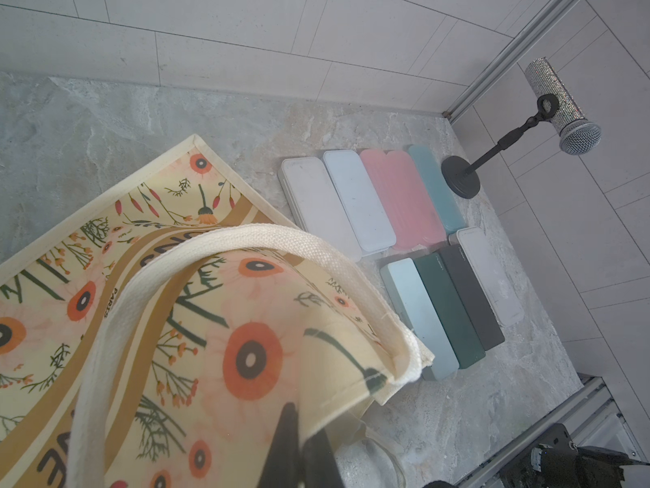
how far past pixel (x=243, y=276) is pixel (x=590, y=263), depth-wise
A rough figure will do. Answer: Depth difference is 520 mm.
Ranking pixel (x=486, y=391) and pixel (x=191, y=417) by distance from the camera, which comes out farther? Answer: Pixel (x=486, y=391) is further away.
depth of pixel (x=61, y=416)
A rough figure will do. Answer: I'd say 209 mm.
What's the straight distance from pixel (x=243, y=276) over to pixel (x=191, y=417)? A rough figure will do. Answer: I get 71 mm.
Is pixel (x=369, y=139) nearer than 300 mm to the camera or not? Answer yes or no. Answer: No.
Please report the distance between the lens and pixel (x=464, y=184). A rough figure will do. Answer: It's about 733 mm away.
